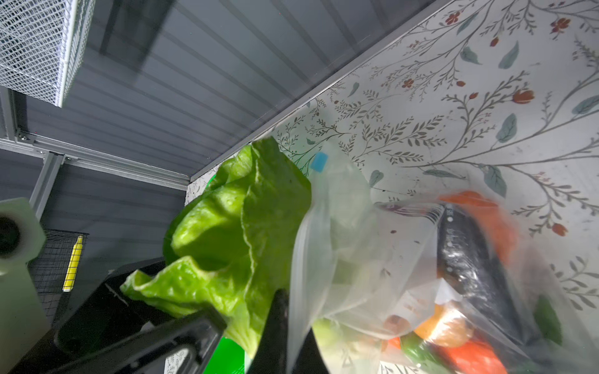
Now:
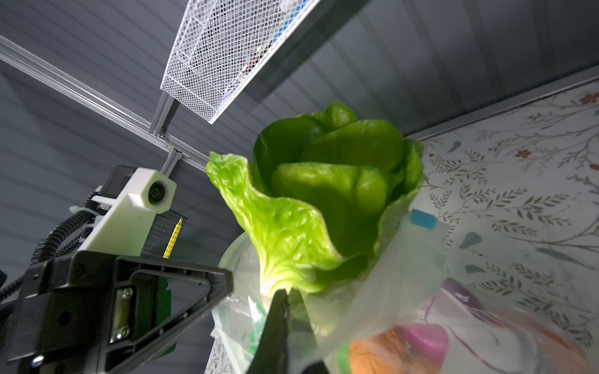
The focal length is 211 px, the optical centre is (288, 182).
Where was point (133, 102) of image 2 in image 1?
out of view
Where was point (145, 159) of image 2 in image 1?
[5, 174]
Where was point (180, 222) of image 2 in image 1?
[78, 240]
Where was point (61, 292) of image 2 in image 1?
out of view
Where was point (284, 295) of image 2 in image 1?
on the gripper
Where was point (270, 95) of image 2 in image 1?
[146, 59]
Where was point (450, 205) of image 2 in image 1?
[355, 149]
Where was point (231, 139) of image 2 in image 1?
[124, 125]
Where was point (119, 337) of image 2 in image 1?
out of view
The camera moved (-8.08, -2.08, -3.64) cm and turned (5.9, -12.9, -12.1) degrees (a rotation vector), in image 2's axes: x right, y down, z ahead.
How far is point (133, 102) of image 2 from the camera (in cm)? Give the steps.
In image 1: out of view, so can't triangulate
Depth ≈ 66.0 cm
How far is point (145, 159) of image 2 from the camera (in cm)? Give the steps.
In image 1: (5, 174)
Lens distortion: small
With the camera's turn undone = (5, 174) rotated by (-5.9, 12.9, 12.1) degrees = (114, 153)
Shift in x = 114 − 145 = -31 px
Pixels from centre = 114 − 288 = -174 px
Depth = (focal length × move right − pixels from centre × move ahead) / shift = (211 × (-8.08) − (-174) × (-3.64)) / (-31) = (-1704.88 − 633.36) / (-31) = -2338.24 / (-31) = 75.4 cm
